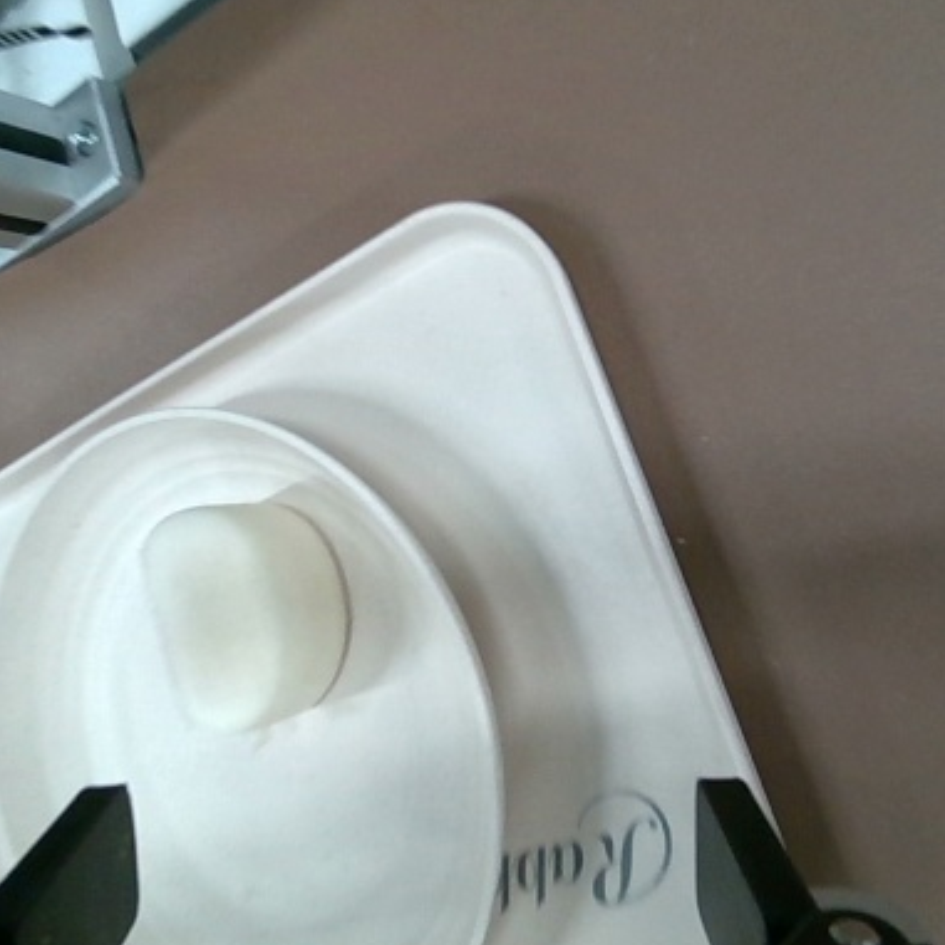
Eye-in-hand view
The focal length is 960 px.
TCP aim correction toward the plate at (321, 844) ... left: 3.6 cm, then down: 7.4 cm
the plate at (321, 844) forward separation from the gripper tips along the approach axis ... 11.9 cm
